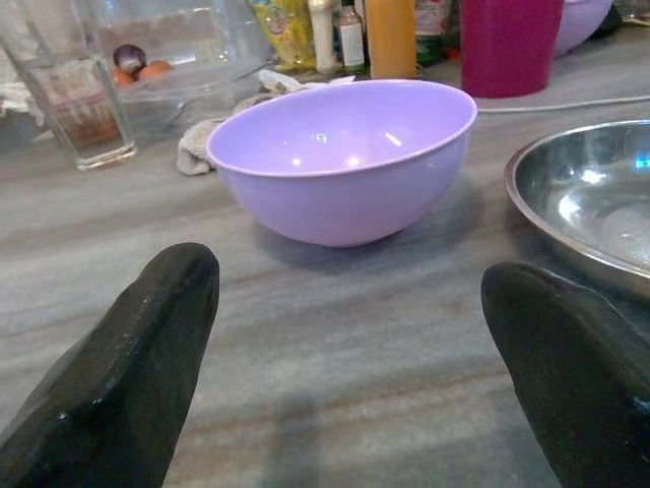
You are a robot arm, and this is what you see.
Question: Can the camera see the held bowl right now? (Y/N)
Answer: N

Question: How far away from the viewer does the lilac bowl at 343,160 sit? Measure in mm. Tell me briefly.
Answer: Close to 273 millimeters.

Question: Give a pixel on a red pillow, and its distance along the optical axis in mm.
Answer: I don't see the red pillow anywhere in the frame.

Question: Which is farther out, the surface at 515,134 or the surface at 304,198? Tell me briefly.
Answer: My answer is the surface at 515,134.

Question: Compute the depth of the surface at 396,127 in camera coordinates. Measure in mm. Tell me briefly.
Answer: Roughly 258 millimeters from the viewpoint.

